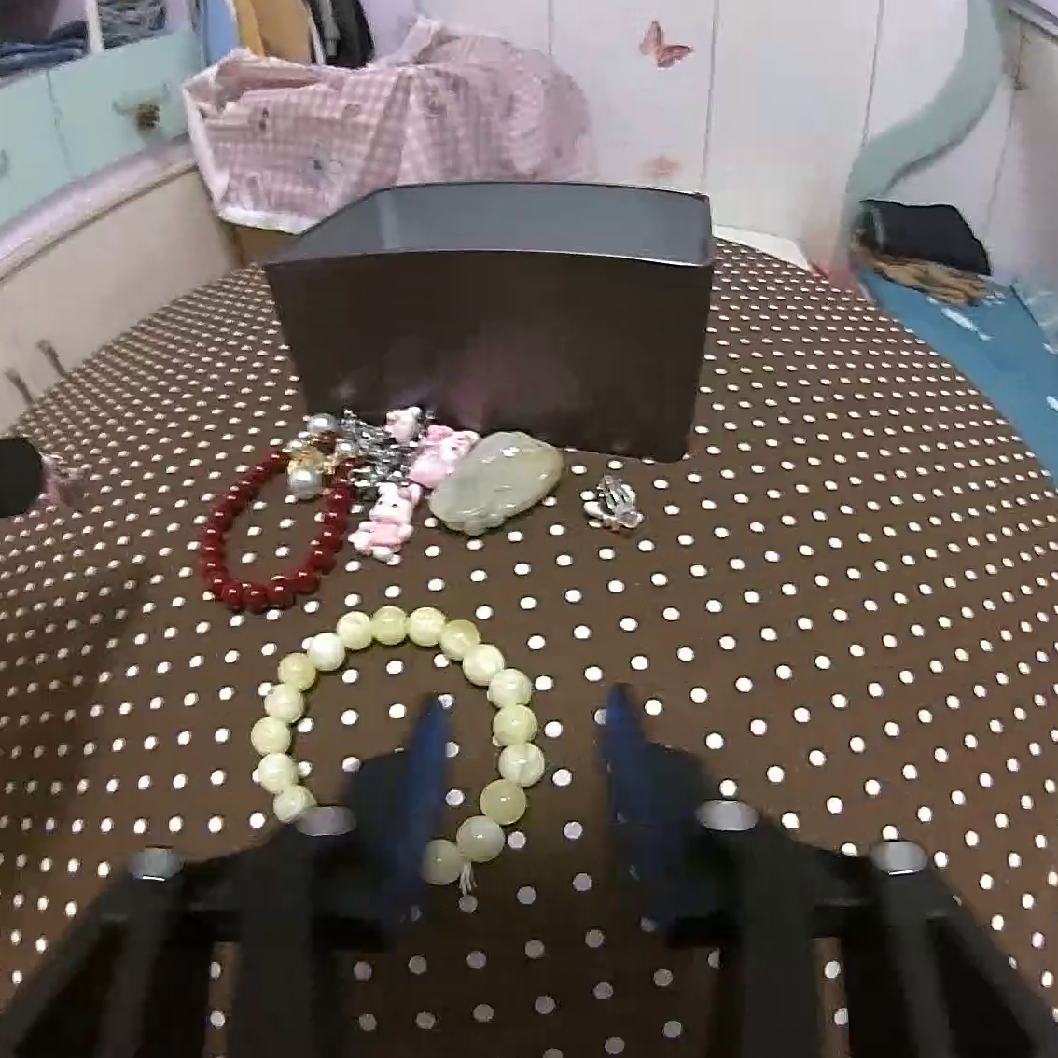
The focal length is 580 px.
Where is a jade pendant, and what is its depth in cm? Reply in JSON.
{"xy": [499, 481], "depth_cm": 16.9}
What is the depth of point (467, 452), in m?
0.18
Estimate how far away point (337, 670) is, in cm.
14.1
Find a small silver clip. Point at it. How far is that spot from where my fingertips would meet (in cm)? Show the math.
Where the fingertips would meet: at (525, 734), depth ≈ 12.9 cm
Small silver clip: at (609, 505), depth ≈ 16.3 cm
Ahead = object depth - fingertip depth = 16.3 - 12.9 = 3.4 cm
Right of the fingertips ≈ 2.4 cm
Down from the fingertips ≈ -5.7 cm
Total distance = √(ahead² + right² + down²) = √(3.4² + 2.4² + (-5.7)²) = 7.1 cm
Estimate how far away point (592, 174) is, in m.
1.13
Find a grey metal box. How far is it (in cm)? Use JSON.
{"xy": [502, 327], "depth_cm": 16.1}
